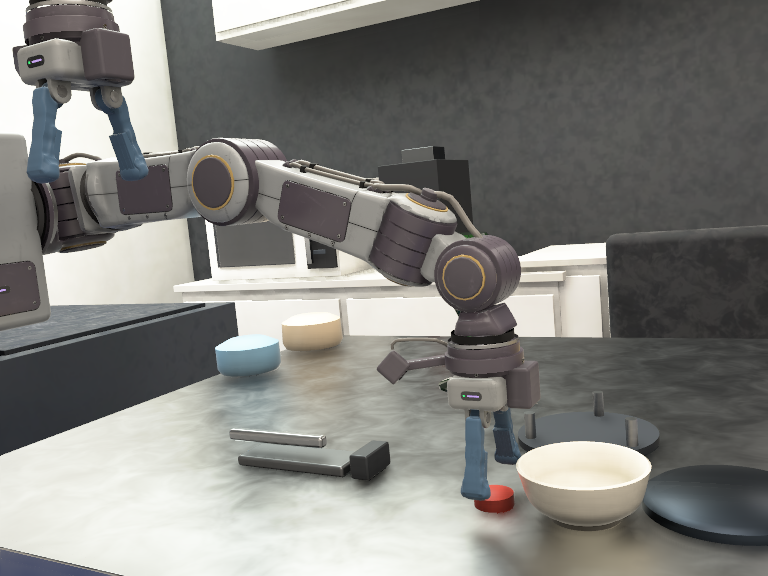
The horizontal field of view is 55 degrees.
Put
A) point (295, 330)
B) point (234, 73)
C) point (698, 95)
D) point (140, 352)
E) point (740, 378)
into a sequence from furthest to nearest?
point (234, 73) > point (698, 95) > point (140, 352) > point (295, 330) > point (740, 378)

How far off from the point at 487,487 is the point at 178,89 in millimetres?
3388

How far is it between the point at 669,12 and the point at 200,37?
2114 mm

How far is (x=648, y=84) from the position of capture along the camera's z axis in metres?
2.597

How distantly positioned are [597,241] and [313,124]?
1351mm

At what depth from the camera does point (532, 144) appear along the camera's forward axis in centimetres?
282.3

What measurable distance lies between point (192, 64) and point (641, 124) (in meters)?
2.125

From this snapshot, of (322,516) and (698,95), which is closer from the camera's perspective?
(322,516)

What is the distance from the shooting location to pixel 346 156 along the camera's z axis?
3.219 metres

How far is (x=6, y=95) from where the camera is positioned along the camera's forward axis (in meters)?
2.859

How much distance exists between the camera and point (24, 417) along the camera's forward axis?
5.045 feet

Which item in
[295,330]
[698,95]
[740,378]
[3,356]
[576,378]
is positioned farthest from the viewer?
[698,95]

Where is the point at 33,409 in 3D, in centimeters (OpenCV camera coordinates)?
(-74.4, 25.8, 155.6)

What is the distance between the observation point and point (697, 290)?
1826mm

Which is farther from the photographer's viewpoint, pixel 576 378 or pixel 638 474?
pixel 576 378

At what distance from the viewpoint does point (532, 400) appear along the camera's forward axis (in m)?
0.626

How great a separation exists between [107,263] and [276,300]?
3.640 feet

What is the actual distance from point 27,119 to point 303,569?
2.871m

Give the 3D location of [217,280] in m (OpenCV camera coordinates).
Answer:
(-0.632, -0.028, 2.784)

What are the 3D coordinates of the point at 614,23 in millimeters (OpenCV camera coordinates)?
(824, -945, 2621)

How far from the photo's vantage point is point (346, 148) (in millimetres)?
3213

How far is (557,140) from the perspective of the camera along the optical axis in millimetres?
2776
